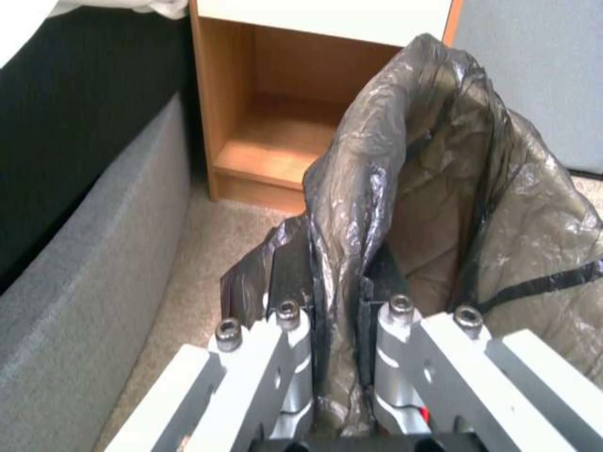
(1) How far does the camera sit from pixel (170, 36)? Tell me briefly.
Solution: It's roughly 0.423 m from the lens.
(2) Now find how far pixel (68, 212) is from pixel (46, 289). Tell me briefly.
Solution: That's roughly 0.062 m.
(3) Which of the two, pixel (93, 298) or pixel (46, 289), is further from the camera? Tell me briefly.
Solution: The farther one is pixel (93, 298).
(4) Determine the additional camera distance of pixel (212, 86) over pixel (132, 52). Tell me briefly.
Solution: The gap is 0.162 m.
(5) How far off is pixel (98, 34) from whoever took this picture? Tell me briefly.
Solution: Looks like 0.299 m.
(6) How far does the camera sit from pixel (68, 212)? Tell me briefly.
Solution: Somewhere near 0.291 m.
